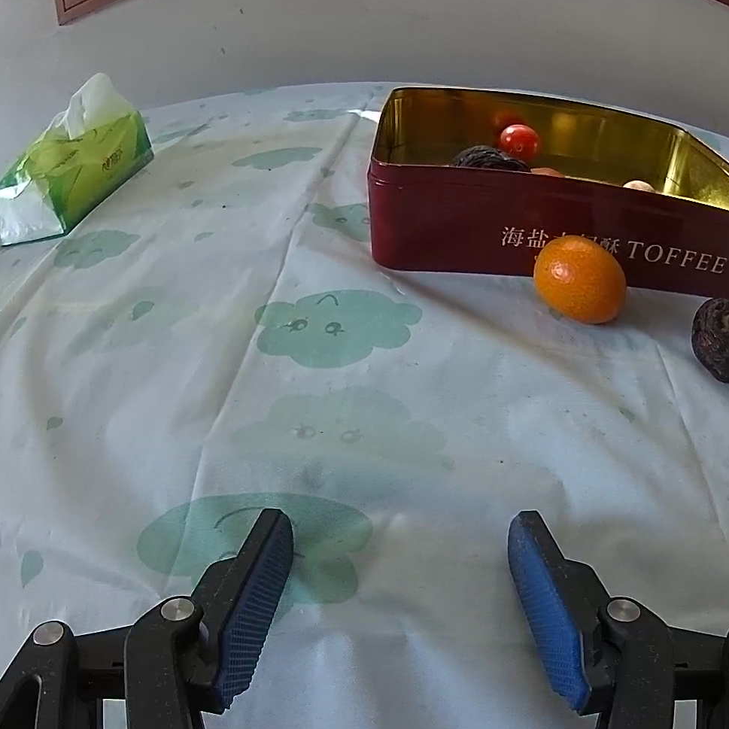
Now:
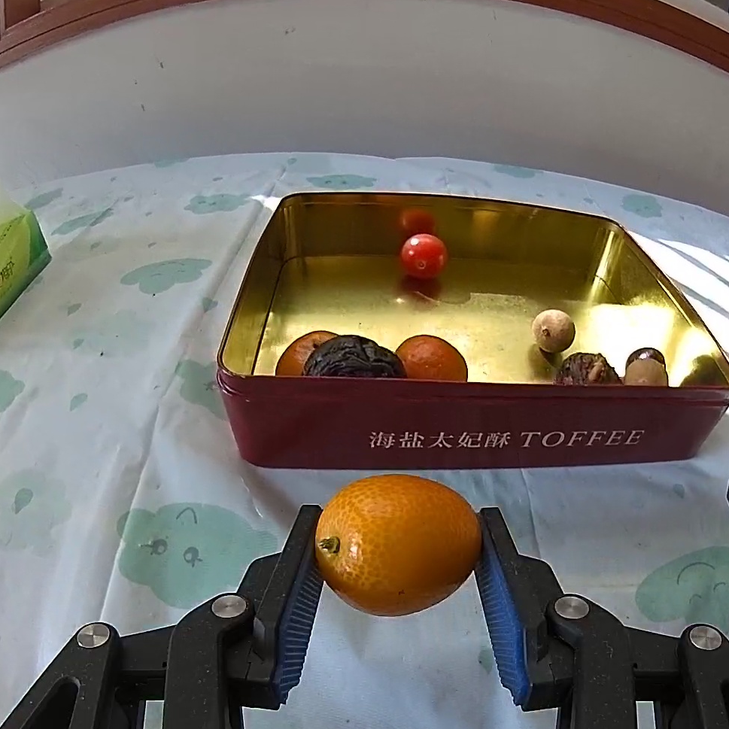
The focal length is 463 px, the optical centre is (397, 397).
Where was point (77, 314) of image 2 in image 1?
[191, 186]
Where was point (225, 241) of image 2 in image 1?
[331, 136]
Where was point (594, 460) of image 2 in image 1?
[685, 286]
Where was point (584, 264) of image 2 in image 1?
[654, 169]
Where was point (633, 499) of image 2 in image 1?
hidden
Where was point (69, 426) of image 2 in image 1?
[195, 254]
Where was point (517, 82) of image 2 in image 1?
[580, 30]
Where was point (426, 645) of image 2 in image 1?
[569, 400]
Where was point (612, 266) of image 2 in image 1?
[681, 168]
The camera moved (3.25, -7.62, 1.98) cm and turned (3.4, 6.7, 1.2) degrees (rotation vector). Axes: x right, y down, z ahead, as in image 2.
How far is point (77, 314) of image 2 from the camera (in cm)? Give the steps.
Match in image 1: (191, 186)
Lens distortion: too large to triangulate
Depth by eye ~ 25.7 cm
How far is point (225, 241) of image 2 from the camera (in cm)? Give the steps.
Match in image 1: (331, 136)
Lens distortion: too large to triangulate
Depth by eye ~ 32.7 cm
